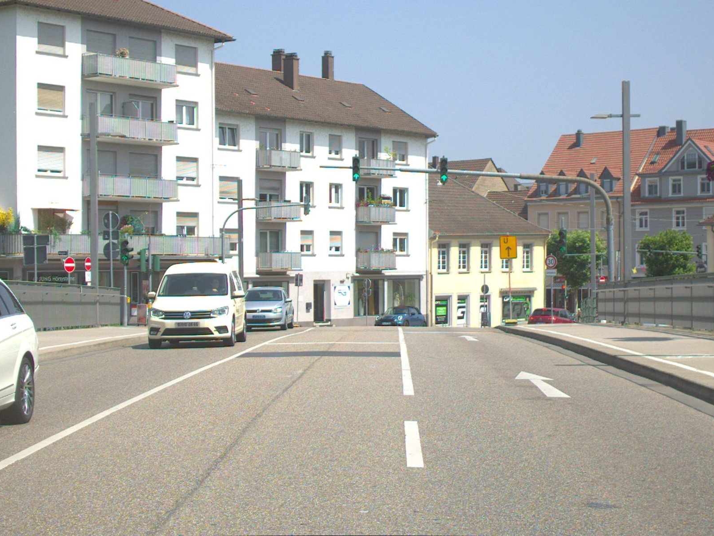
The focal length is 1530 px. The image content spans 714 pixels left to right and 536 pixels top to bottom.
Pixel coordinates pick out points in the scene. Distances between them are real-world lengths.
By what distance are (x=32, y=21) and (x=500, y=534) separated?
64334 mm

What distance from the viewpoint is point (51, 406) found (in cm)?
1454

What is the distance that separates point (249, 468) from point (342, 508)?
181 cm

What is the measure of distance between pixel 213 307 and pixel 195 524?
915 inches

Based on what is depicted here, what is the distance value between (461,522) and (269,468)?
232 cm

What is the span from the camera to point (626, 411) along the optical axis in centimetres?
1558

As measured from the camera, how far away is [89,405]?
1613 centimetres

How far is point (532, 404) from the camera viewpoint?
639 inches

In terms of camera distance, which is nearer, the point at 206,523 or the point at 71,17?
the point at 206,523

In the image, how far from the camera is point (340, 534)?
827 cm

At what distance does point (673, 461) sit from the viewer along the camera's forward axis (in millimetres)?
11500

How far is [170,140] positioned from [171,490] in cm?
6639

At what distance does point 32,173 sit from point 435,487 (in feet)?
202

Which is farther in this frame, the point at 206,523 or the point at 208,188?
the point at 208,188

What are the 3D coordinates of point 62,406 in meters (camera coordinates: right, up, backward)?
(-3.09, -1.44, -16.00)

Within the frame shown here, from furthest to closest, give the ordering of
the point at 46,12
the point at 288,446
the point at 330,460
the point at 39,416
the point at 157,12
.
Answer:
the point at 157,12 > the point at 46,12 > the point at 39,416 > the point at 288,446 > the point at 330,460

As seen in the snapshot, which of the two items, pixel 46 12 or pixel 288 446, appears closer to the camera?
pixel 288 446

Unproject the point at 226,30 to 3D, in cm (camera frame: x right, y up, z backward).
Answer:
(-677, 1225, -7923)

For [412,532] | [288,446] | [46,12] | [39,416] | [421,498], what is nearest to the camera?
[412,532]

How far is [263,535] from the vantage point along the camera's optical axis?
26.9ft

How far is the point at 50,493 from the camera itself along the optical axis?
9.72 m

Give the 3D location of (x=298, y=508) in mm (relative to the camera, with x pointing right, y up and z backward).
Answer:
(-348, -1423, -9135)

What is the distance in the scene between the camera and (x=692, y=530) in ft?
27.9
